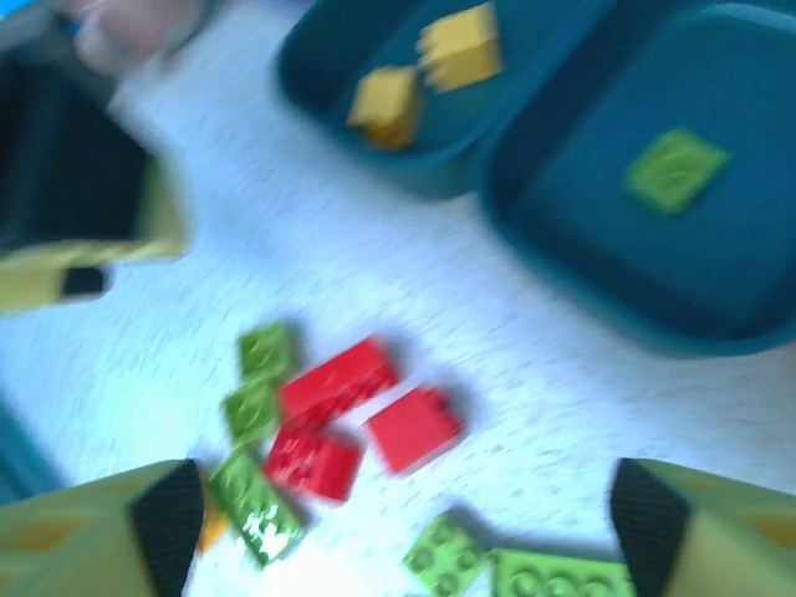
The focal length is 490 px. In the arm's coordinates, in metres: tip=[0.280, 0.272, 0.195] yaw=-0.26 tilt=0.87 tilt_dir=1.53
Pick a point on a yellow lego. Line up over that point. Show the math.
Yellow lego: at (388, 102)
Going straight down, the gripper lands at: (492, 491)
Offset right in the image: about -0.046 m
Offset up in the image: about 0.237 m
Image right, in the arm's axes = (cos(yaw), sin(yaw)) = (cos(-0.26), sin(-0.26)) = (0.966, -0.257)
Image up, in the arm's axes = (-sin(yaw), cos(yaw)) = (0.257, 0.966)
Move = offset right * image right + offset up * image up = -0.046 * (0.966, -0.257) + 0.237 * (0.257, 0.966) = (0.016, 0.241) m
Target = tip + move = (0.280, 0.272) + (0.016, 0.241) = (0.296, 0.513) m
Distance to move = sqrt(0.016^2 + 0.241^2) = 0.242 m
Lined up to begin with (within 0.02 m)? 0.242 >= 0.02, so no
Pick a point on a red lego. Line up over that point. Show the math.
Red lego: at (416, 428)
Going straight down, the gripper lands at: (492, 491)
Offset right in the image: about -0.034 m
Offset up in the image: about 0.030 m
Image right, in the arm's axes = (cos(yaw), sin(yaw)) = (cos(-0.26), sin(-0.26)) = (0.966, -0.257)
Image up, in the arm's axes = (-sin(yaw), cos(yaw)) = (0.257, 0.966)
Move = offset right * image right + offset up * image up = -0.034 * (0.966, -0.257) + 0.030 * (0.257, 0.966) = (-0.025, 0.038) m
Target = tip + move = (0.280, 0.272) + (-0.025, 0.038) = (0.255, 0.310) m
Distance to move = sqrt((-0.025)^2 + 0.038^2) = 0.045 m
Lined up to begin with (within 0.02 m)? 0.045 >= 0.02, so no
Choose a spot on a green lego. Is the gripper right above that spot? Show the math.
Green lego: at (258, 513)
Going straight down, the gripper lands at: (492, 491)
Offset right in the image: about -0.131 m
Offset up in the image: about -0.011 m
Image right, in the arm's axes = (cos(yaw), sin(yaw)) = (cos(-0.26), sin(-0.26)) = (0.966, -0.257)
Image up, in the arm's axes = (-sin(yaw), cos(yaw)) = (0.257, 0.966)
Move = offset right * image right + offset up * image up = -0.131 * (0.966, -0.257) + (-0.011) * (0.257, 0.966) = (-0.129, 0.023) m
Target = tip + move = (0.280, 0.272) + (-0.129, 0.023) = (0.151, 0.295) m
Distance to move = sqrt((-0.129)^2 + 0.023^2) = 0.131 m
Lined up (within 0.02 m)? 0.131 >= 0.02, so no
